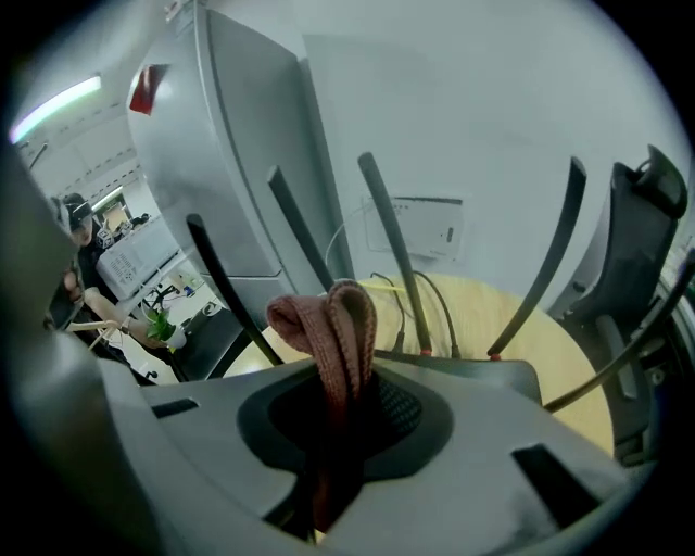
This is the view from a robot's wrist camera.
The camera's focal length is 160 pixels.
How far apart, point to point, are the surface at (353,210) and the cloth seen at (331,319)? 54.2 cm
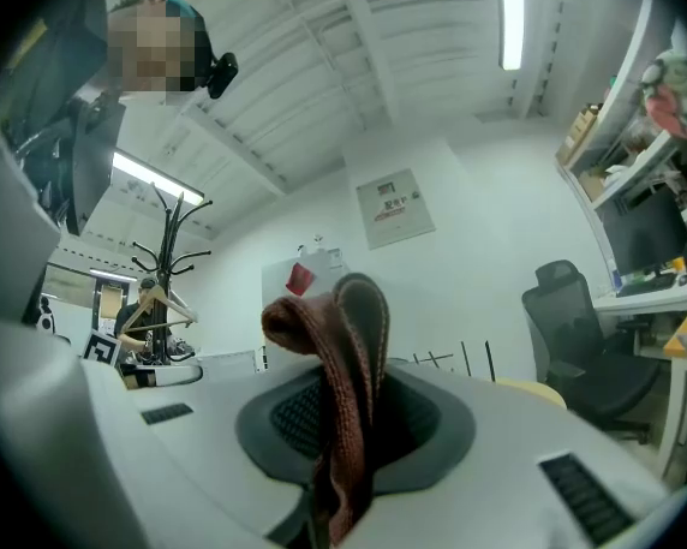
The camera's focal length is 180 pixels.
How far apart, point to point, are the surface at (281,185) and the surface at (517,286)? 247.9 cm
